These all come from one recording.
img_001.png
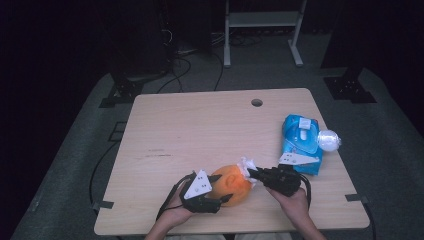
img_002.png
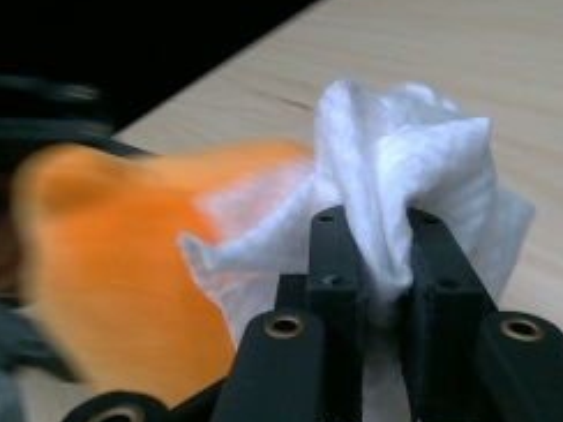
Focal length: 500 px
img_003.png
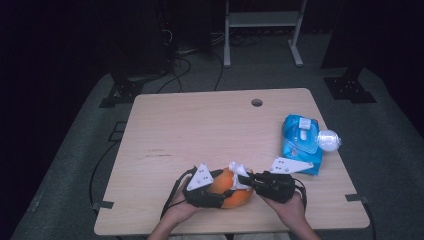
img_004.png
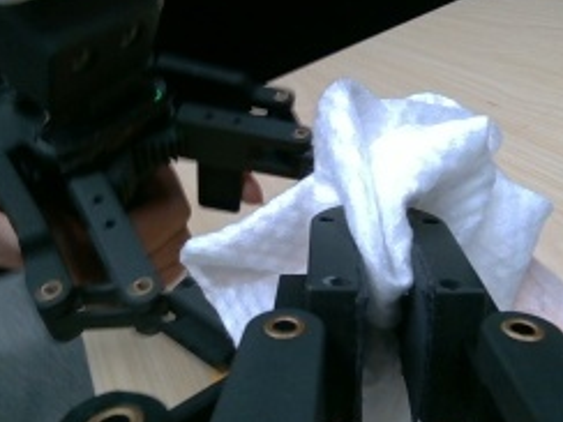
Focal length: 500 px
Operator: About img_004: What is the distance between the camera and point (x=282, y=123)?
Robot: 18.9 centimetres
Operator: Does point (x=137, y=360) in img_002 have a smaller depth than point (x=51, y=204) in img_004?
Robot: yes
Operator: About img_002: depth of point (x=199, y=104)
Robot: 49.3 centimetres
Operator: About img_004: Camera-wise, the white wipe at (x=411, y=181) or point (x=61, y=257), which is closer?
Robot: the white wipe at (x=411, y=181)
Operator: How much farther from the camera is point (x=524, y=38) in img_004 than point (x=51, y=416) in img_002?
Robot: 21.0 centimetres
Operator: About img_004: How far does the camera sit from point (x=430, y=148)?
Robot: 9.6 centimetres
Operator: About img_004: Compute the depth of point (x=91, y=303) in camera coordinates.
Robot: 13.4 centimetres
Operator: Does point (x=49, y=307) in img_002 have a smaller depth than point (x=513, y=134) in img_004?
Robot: yes
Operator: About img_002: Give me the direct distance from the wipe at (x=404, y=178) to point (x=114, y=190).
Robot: 7.2 centimetres
